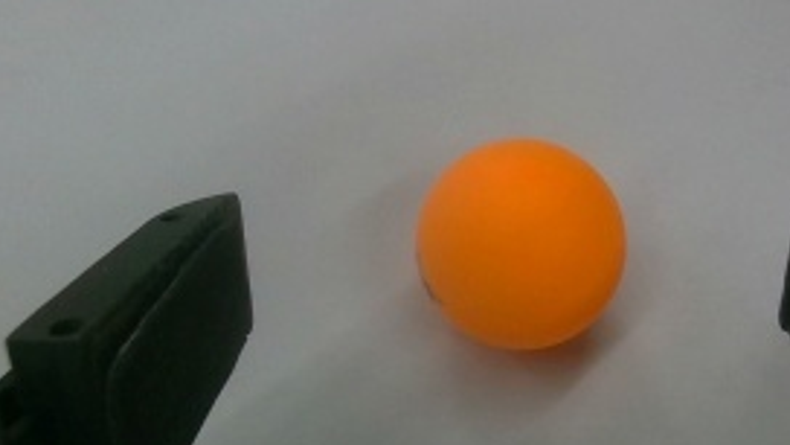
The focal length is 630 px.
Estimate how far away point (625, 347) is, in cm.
13.3
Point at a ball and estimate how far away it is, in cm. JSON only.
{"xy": [521, 242], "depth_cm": 10.7}
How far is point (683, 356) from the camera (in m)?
0.13
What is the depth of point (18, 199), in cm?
14.6
